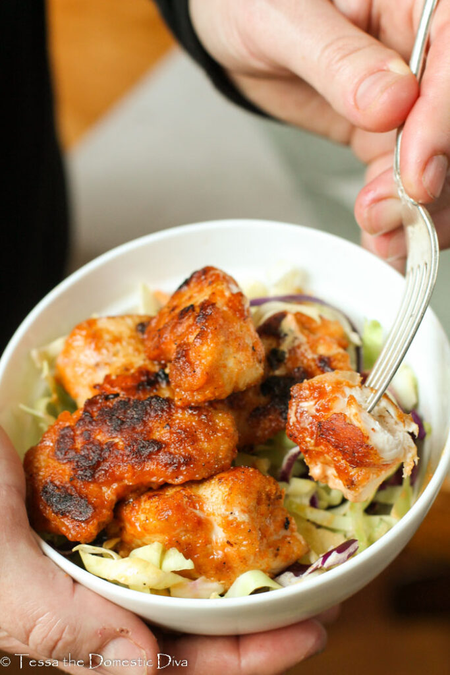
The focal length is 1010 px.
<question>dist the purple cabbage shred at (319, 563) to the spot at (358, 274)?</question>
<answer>10.3 centimeters</answer>
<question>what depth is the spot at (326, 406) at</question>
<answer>27.5 centimeters</answer>
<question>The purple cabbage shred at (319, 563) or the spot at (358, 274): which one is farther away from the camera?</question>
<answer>the spot at (358, 274)</answer>
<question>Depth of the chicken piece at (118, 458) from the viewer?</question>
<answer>28.4 centimeters</answer>
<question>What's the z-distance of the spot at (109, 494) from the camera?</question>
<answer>28.3 centimeters</answer>
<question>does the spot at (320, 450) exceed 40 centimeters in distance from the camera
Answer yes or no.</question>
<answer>no</answer>
